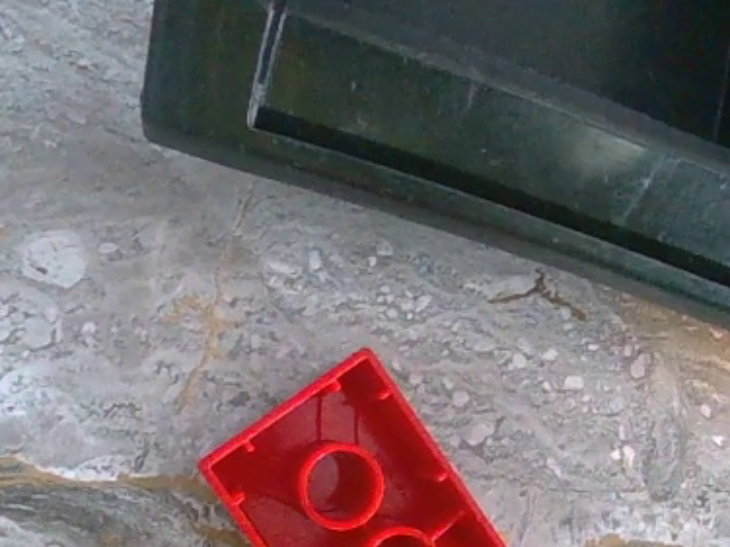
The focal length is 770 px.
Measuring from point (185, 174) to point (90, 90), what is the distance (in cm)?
2.2

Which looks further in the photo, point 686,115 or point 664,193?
point 686,115

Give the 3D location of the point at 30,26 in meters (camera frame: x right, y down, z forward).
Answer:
(-0.059, -0.043, 0.143)

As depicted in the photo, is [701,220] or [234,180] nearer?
[701,220]

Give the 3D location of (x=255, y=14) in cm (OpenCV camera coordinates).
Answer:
(-1.4, -3.3, 10.3)

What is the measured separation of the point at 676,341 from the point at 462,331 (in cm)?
4.9

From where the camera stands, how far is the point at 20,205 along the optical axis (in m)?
0.137

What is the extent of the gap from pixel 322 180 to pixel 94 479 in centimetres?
6.4

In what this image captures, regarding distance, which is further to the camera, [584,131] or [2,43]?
[2,43]

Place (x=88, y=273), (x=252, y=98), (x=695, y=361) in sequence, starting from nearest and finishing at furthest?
(x=252, y=98)
(x=88, y=273)
(x=695, y=361)

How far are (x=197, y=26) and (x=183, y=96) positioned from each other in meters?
0.010

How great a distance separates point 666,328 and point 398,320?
5.9 cm

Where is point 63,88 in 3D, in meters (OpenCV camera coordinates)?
(-0.053, -0.032, 0.142)

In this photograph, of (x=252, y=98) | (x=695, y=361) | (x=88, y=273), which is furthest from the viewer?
(x=695, y=361)

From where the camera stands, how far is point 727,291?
12.3cm

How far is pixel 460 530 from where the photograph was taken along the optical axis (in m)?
0.122

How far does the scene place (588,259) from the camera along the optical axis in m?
0.122

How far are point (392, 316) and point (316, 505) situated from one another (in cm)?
4.0

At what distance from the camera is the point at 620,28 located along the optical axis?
0.168 m

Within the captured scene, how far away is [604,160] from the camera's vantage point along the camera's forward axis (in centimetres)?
11.6

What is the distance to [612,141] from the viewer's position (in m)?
0.114

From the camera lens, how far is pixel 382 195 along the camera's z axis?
0.389 ft

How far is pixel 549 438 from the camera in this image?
0.486 feet
